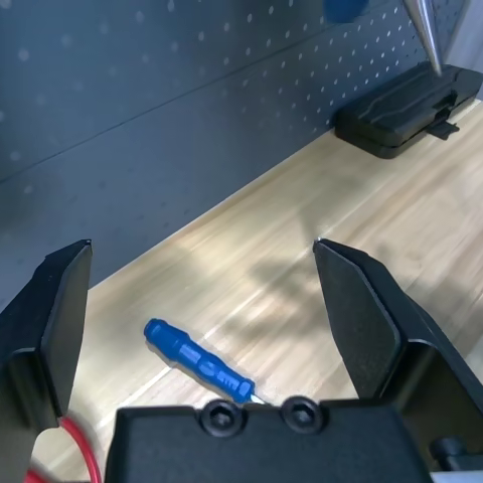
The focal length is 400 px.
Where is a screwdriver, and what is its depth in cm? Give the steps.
Position in the image: (171, 341)
Edge pixels: (196, 375), (212, 354)
Apparent size = √((212 - 196)² + (375 - 354)²) = 26 px
True size ≈ 1.7 cm
Distance = focal length · true size / apparent size = 400 · 1.7 / 26 = 26.2 cm
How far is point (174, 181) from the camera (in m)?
0.331
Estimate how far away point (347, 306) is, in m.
0.109
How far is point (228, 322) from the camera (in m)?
0.306
